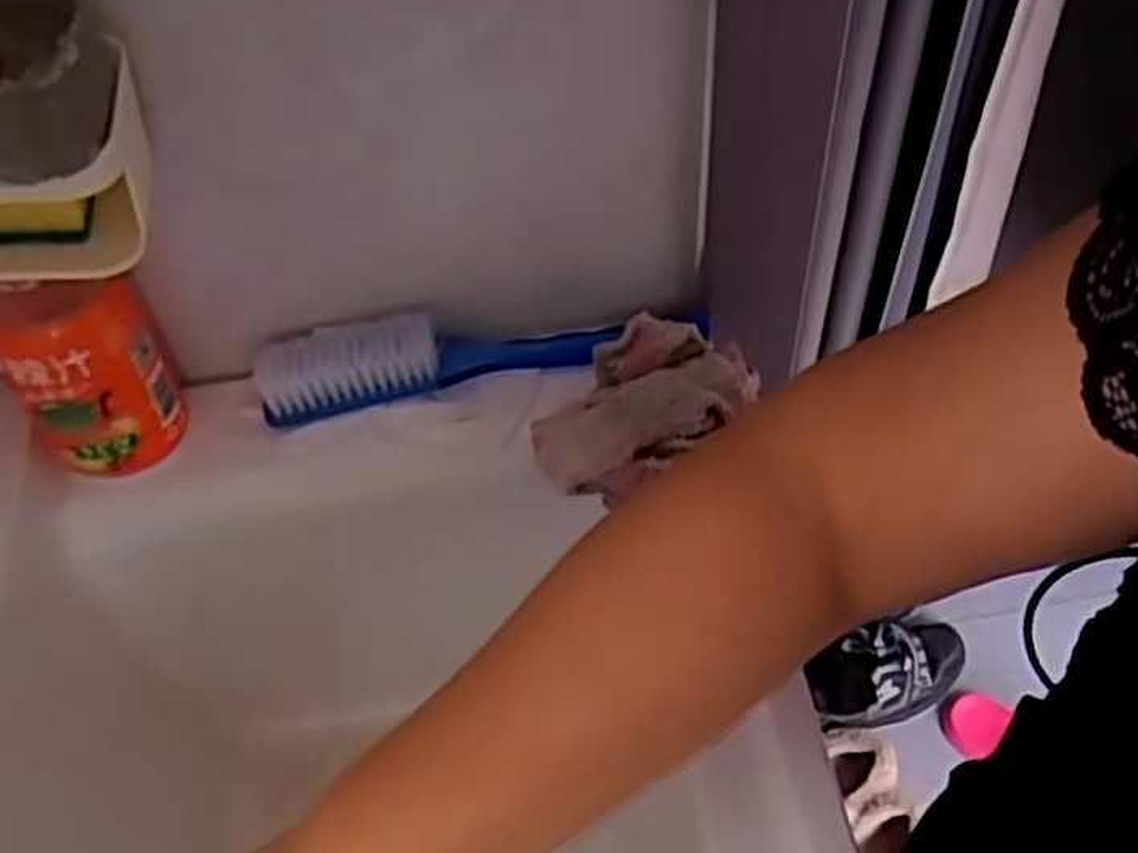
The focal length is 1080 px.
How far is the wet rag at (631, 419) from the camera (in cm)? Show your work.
Edge pixels: (550, 482), (732, 345)
Physical size parallel to the image plane ≈ 11.0 cm
Apparent size = sqrt((732 - 550)^2 + (482 - 345)^2) = 228 px
Distance from the camera = focal length * physical size / apparent size = 1080 * 11.0 / 228 = 52.1 cm
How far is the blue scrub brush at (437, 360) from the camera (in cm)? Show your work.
Edge pixels: (261, 401), (624, 326)
Physical size parallel to the image plane ≈ 19.2 cm
Apparent size = sqrt((624 - 261)^2 + (401 - 326)^2) = 371 px
Distance from the camera = focal length * physical size / apparent size = 1080 * 19.2 / 371 = 55.9 cm
